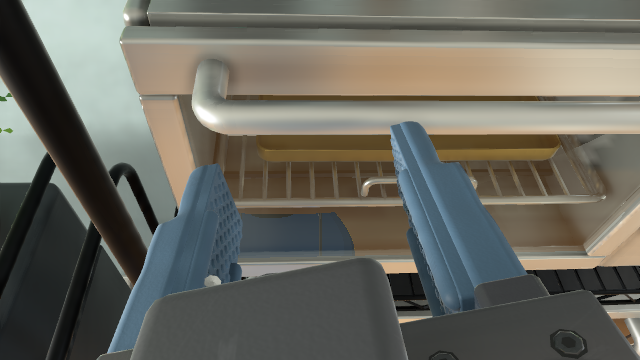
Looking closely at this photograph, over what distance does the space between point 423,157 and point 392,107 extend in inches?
3.22

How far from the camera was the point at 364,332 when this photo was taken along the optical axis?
46mm

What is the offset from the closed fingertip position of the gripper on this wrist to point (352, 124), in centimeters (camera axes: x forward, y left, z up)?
(4.5, -1.8, 2.4)

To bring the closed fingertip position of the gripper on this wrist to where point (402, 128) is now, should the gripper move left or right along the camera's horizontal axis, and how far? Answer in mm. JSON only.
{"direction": "right", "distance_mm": 30}

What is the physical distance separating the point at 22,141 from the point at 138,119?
22.0cm

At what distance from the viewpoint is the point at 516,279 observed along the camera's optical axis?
0.08m

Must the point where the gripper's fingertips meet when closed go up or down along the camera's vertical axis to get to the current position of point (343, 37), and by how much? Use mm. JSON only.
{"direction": "up", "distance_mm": 70}

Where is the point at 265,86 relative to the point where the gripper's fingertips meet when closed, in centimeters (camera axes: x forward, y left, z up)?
(7.8, 2.6, 4.9)

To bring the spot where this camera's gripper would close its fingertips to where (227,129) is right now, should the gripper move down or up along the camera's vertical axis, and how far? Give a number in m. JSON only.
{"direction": "up", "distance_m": 0.022}

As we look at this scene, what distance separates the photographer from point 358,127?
0.20m

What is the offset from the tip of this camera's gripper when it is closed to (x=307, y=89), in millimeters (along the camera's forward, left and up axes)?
(81, 4, 48)

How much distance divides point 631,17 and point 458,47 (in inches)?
3.87

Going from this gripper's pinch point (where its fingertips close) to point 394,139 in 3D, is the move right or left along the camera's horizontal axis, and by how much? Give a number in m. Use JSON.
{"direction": "right", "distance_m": 0.027}

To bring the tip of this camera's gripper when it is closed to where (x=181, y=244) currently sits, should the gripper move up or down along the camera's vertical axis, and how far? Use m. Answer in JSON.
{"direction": "down", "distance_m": 0.018}

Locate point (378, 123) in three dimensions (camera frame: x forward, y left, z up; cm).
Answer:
(20.4, -2.7, 2.6)

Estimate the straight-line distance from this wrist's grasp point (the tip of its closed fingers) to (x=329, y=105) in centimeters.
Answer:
5.7

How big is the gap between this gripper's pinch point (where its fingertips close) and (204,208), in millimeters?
43

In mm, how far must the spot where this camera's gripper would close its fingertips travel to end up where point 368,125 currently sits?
58

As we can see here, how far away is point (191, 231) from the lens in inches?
4.83

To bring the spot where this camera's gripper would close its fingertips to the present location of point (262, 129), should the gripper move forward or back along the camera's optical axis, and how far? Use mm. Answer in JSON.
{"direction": "forward", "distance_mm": 44}
